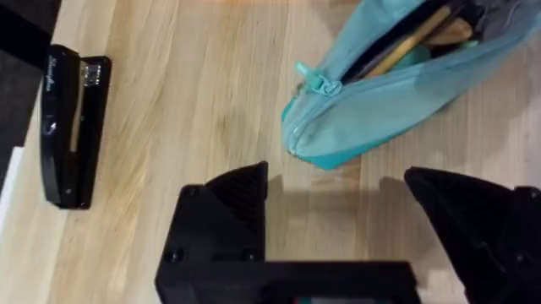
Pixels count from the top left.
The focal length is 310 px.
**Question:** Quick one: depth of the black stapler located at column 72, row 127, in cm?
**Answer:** It's 33.8cm away.

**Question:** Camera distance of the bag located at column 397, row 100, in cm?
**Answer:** The bag located at column 397, row 100 sits about 24.0cm away.

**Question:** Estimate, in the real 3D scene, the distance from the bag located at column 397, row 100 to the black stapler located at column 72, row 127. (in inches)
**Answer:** Approximately 13.0in.

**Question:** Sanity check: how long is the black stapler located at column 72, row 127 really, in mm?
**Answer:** I make the black stapler located at column 72, row 127 about 166mm.

